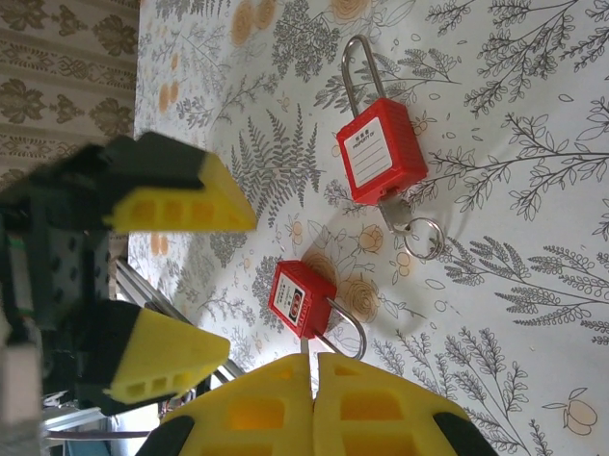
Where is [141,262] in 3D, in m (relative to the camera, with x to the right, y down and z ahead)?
(-0.261, 0.055, 0.602)

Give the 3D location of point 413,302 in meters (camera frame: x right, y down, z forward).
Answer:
(0.060, 0.041, 0.204)

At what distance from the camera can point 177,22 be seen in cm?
47.8

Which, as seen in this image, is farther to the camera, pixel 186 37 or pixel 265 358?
pixel 186 37

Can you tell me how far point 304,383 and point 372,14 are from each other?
0.738 ft

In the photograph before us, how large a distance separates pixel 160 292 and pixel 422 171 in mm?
443

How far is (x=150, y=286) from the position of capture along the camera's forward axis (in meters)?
0.563

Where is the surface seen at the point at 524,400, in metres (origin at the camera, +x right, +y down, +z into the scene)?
(0.095, 0.075, 0.160)

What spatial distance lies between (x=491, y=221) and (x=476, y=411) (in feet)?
0.297

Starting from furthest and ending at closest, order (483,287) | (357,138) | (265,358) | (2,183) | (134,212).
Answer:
(2,183)
(265,358)
(357,138)
(483,287)
(134,212)

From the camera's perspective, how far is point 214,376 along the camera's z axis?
0.400 m

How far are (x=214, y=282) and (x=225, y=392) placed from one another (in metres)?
0.334

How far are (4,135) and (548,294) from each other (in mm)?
750

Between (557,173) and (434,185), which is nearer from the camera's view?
(557,173)

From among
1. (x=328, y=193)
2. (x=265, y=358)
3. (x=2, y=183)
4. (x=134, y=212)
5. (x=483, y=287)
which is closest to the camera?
(x=134, y=212)

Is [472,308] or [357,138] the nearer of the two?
[472,308]

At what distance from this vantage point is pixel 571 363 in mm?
146

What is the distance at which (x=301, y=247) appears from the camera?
0.923 ft

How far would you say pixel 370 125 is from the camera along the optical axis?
201mm

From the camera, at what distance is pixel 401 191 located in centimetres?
20.9

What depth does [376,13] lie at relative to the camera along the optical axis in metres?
0.224

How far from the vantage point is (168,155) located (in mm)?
160

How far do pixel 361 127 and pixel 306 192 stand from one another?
0.267 ft
